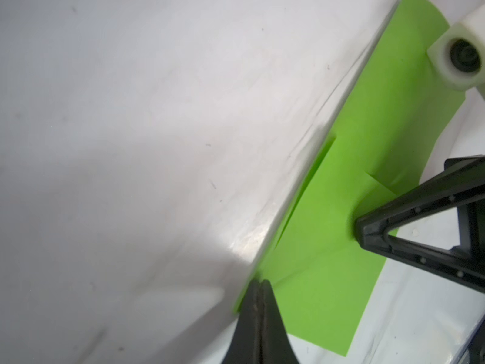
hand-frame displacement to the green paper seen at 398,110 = 9.2 cm to the right, 6.5 cm up, 7.4 cm forward
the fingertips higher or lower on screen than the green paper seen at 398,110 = lower
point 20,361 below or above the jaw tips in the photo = below
